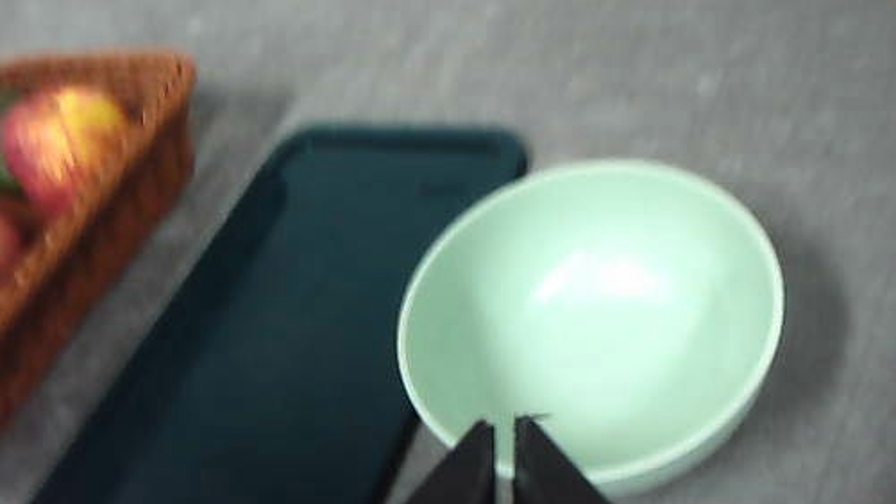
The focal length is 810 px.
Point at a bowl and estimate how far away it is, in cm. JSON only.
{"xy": [603, 299], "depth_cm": 35.7}
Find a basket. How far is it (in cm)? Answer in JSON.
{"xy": [15, 333], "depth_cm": 38.9}
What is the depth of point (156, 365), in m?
0.398
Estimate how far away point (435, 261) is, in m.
0.325
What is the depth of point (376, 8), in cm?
55.9
